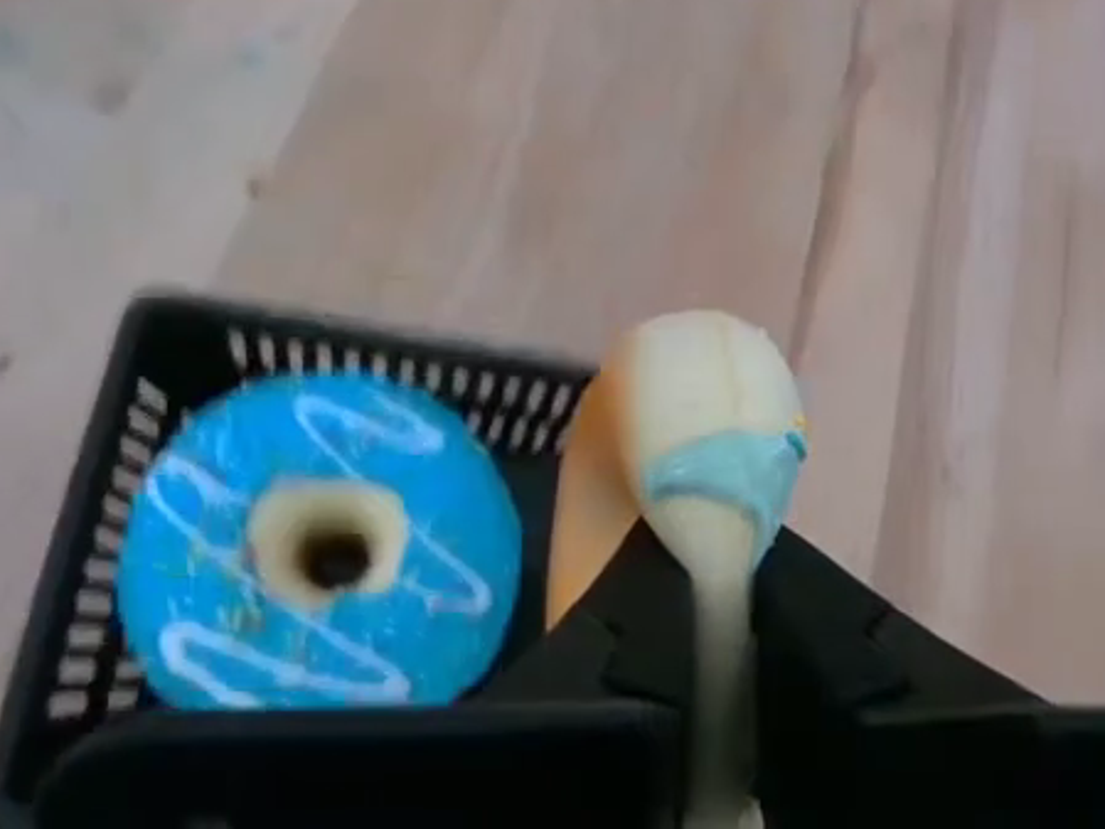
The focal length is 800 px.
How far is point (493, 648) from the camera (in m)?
0.188
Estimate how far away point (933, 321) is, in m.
0.323
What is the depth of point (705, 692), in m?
0.080
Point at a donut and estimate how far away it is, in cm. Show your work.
Pixel: (321, 557)
Opposite edges: (126, 541), (520, 541)
Size in the image = 520 - 126 = 394 px
Physical size ≈ 8.4 cm
Distance = focal length * physical size / size in the image = 800 * 8.4 / 394 = 17.1 cm
